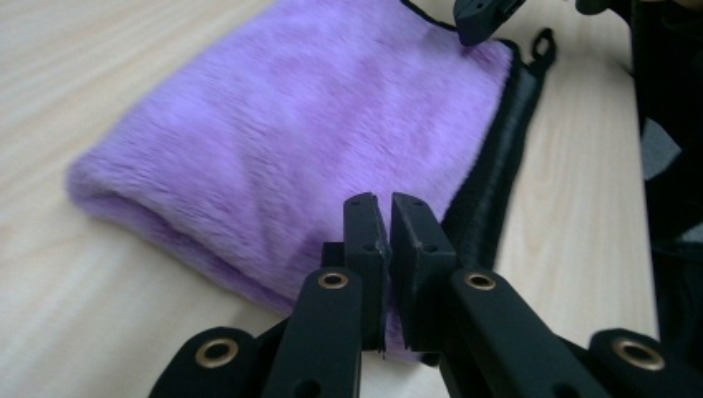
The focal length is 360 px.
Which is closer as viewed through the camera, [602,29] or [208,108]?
[208,108]

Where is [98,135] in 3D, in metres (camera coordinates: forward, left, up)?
(0.151, 0.107, 0.027)

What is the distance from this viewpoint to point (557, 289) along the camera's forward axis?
172mm

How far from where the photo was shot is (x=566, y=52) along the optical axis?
0.987 ft

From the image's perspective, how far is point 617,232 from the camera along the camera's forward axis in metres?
0.204

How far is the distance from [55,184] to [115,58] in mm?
75

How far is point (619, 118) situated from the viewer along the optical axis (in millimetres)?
268

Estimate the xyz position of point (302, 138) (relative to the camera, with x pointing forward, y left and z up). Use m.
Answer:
(0.158, 0.022, 0.027)

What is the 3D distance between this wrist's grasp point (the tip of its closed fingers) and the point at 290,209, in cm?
4.3

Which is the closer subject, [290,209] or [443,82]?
[290,209]

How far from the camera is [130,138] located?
12.9 cm

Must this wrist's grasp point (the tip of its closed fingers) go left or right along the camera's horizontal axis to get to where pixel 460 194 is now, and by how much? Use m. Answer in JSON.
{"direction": "right", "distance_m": 0.044}

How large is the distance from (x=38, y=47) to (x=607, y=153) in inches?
12.98

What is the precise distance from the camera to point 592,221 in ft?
0.667

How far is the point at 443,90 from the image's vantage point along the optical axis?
207 mm

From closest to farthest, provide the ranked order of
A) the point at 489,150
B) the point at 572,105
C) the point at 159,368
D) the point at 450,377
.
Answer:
1. the point at 450,377
2. the point at 159,368
3. the point at 489,150
4. the point at 572,105

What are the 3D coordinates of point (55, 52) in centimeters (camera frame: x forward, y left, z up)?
(16.8, 13.9, 6.9)

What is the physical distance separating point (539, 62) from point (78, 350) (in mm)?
325

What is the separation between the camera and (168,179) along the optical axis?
0.131 m

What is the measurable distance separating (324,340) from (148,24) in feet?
0.690

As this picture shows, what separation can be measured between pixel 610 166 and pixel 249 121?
9.04 inches

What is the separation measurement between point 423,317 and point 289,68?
139 mm

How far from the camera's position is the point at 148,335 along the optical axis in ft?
0.388

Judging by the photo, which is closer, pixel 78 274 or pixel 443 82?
pixel 78 274

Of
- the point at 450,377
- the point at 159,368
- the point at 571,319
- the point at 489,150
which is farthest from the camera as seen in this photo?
the point at 489,150

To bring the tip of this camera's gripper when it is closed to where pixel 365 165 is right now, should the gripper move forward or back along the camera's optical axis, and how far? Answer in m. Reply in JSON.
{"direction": "forward", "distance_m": 0.050}

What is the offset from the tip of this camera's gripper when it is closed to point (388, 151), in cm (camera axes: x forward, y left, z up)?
(5.8, -0.8, 3.0)
